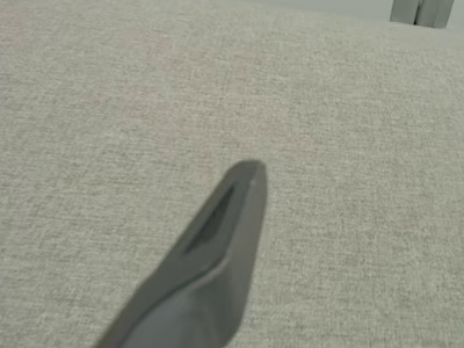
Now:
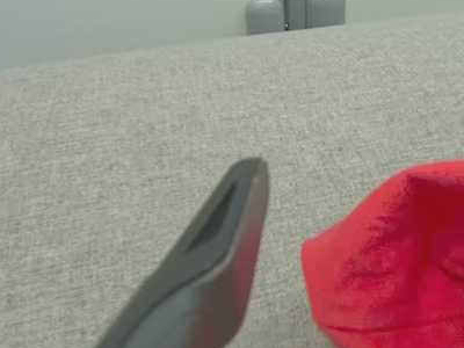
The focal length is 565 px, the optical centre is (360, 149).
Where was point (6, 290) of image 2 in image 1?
[253, 87]
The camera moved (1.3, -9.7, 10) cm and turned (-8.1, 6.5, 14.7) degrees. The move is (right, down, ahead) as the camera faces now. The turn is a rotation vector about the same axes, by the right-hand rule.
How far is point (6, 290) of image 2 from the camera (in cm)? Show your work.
Match in image 1: (253, 87)
Lens distortion: too large to triangulate
Depth ≈ 17.5 cm
